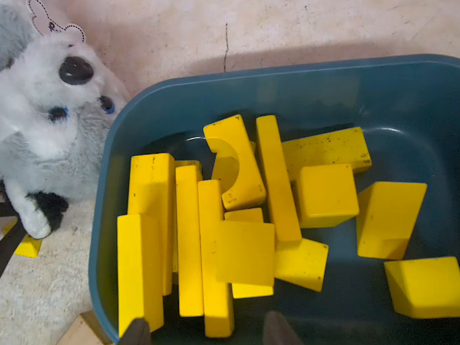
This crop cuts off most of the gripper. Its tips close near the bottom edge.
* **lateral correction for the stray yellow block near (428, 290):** Right
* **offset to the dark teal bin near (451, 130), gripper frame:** 164 mm to the right; 30 mm up; 123 mm forward
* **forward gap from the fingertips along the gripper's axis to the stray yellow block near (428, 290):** 59 mm
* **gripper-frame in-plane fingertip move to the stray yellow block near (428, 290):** 129 mm to the right; 41 mm down
